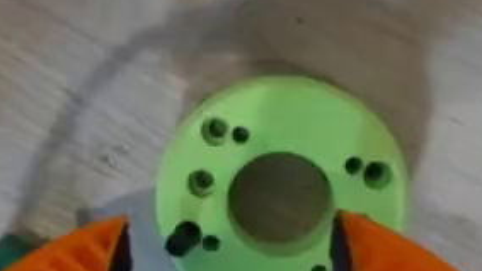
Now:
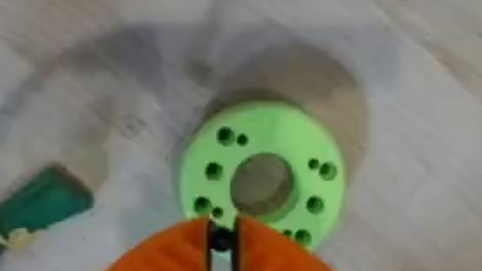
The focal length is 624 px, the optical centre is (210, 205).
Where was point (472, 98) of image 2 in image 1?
out of view
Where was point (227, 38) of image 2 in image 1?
[208, 3]
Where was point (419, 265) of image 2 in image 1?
out of view
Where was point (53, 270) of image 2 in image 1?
out of view
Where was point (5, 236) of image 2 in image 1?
out of view
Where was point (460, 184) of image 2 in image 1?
out of view
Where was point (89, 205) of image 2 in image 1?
out of view
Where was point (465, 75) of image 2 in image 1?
out of view
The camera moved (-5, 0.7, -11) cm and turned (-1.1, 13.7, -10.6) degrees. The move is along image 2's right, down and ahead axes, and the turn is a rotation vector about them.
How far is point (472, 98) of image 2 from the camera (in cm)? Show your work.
Match in image 1: out of view, so can't triangulate
Depth by eye ≈ 35.7 cm
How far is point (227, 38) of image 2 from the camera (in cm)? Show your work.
Match in image 1: (208, 3)
Lens distortion: small
Corrected for the turn = (208, 3) rotated by (1.1, -13.7, 10.6) degrees = (96, -26)
Disparity in x = 96 - 227 = -131 px
Pixels from centre = 96 - 210 = -114 px
Depth = (focal length · move right - pixels from centre · move ahead) / disparity = (624 · (-5) - (-114) · (-11)) / (-131) = (-3120 - 1254) / (-131) = -4374 / (-131) = 33.4 cm
